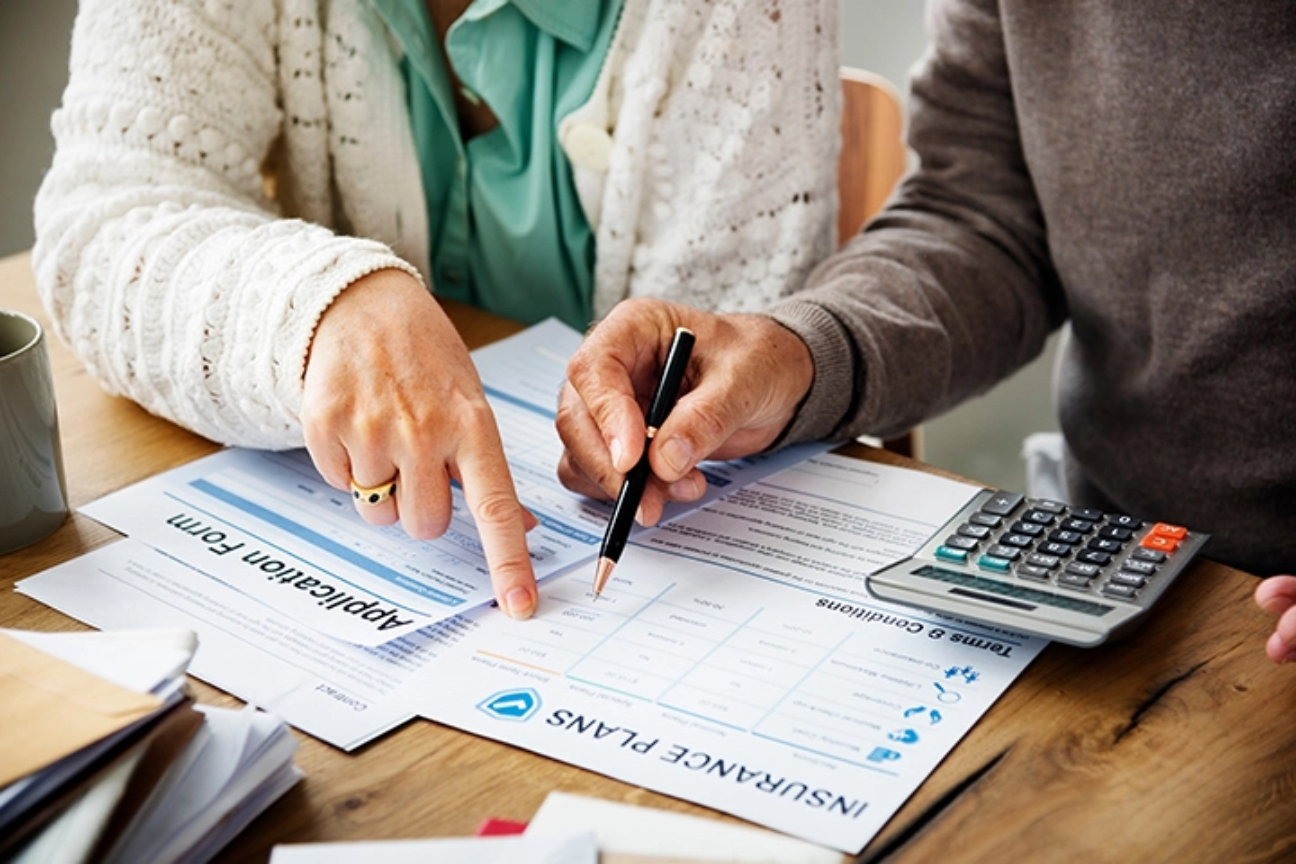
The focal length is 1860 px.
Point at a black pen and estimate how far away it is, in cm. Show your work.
Pixel: (641, 465)
Endpoints: (594, 594), (688, 332)
Apparent span = sqrt((688 - 594)^2 + (594 - 332)^2) = 278 px
Actual span ≈ 13.4 cm
Depth = focal length * actual span / apparent span = 1860 * 13.4 / 278 = 89.7 cm
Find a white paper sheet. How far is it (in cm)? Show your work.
Pixel: (359, 558)
Endpoints: (89, 515), (812, 445)
Apparent span = sqrt((812 - 89)^2 + (515 - 445)^2) = 726 px
Actual span ≈ 35.5 cm
Depth = focal length * actual span / apparent span = 1860 * 35.5 / 726 = 91.0 cm
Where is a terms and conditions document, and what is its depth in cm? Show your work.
Pixel: (747, 659)
Endpoints: (418, 692), (1044, 643)
Apparent span = sqrt((1044 - 418)^2 + (692 - 643)^2) = 628 px
Actual span ≈ 26.9 cm
Depth = focal length * actual span / apparent span = 1860 * 26.9 / 628 = 79.7 cm
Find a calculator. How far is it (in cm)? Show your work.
Pixel: (1041, 566)
Endpoints: (868, 580), (1192, 558)
Apparent span = sqrt((1192 - 868)^2 + (580 - 558)^2) = 325 px
Actual span ≈ 14.4 cm
Depth = focal length * actual span / apparent span = 1860 * 14.4 / 325 = 82.4 cm
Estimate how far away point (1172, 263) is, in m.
1.067
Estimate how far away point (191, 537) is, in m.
0.901
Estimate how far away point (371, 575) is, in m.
0.870
